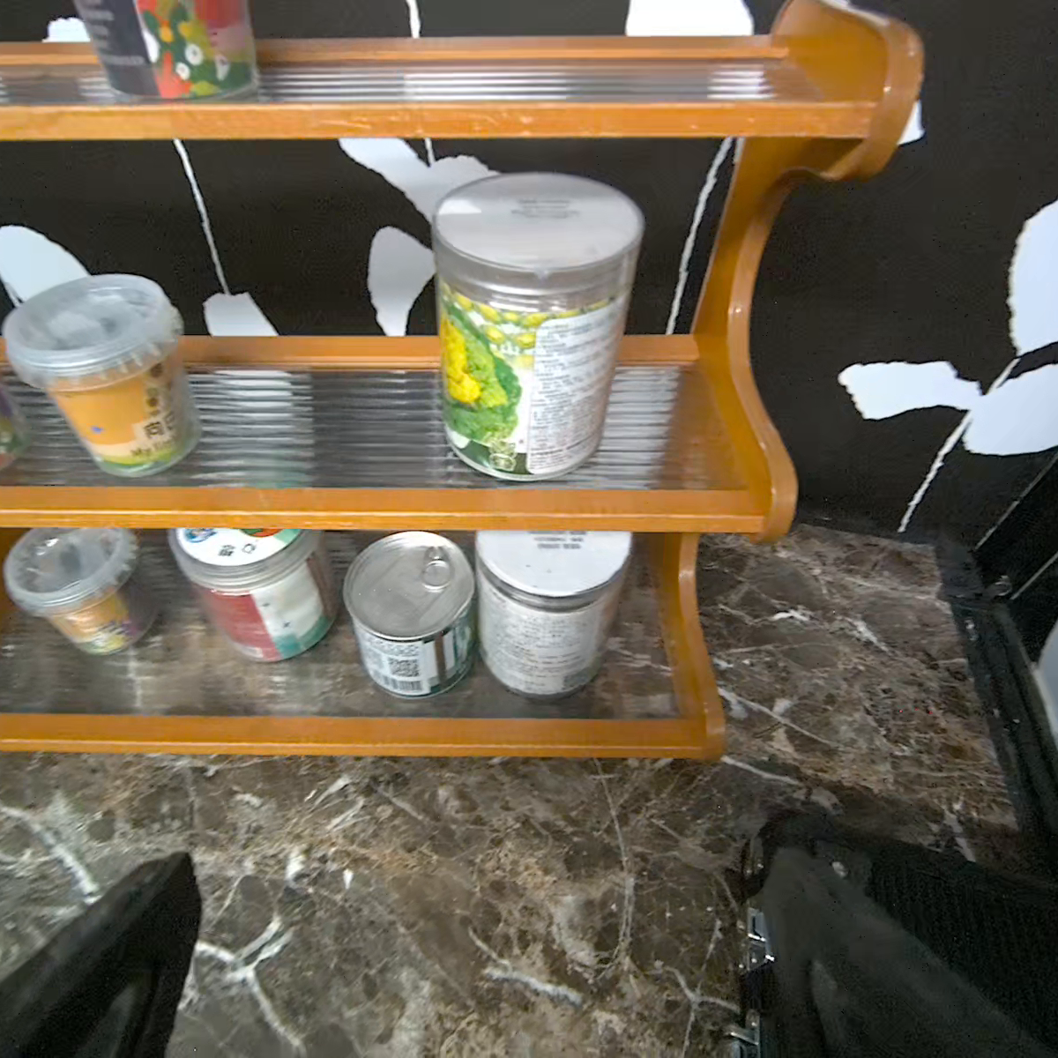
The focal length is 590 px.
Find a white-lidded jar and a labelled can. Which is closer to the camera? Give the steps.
White-lidded jar: at (548, 592), depth ≈ 29.4 cm
Labelled can: at (407, 592), depth ≈ 34.1 cm
Compare the depths: 29.4 < 34.1
Closer: white-lidded jar
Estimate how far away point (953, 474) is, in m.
0.453
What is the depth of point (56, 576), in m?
0.348
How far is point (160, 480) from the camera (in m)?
0.289
